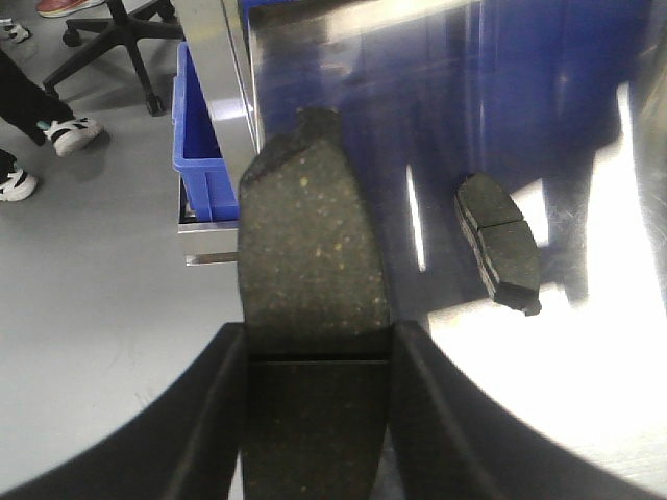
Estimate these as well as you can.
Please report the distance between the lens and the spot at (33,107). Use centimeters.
151.7 cm, roughly.
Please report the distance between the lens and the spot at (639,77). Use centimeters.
45.2 cm, roughly.
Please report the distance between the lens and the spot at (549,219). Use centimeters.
36.9 cm, roughly.
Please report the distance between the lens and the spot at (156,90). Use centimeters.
179.5 cm, roughly.
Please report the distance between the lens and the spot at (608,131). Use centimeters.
41.5 cm, roughly.
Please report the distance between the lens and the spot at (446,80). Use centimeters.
47.1 cm, roughly.
